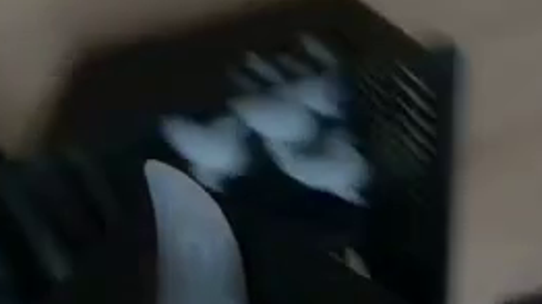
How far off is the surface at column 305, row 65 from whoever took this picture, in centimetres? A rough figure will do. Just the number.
17
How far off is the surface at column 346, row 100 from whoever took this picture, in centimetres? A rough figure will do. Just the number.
21
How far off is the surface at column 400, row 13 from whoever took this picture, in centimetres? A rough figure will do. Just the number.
21
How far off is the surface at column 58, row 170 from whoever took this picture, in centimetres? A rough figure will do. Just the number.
15
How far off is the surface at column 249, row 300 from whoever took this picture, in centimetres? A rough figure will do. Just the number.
10
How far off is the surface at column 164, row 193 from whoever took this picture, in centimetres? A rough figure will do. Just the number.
11
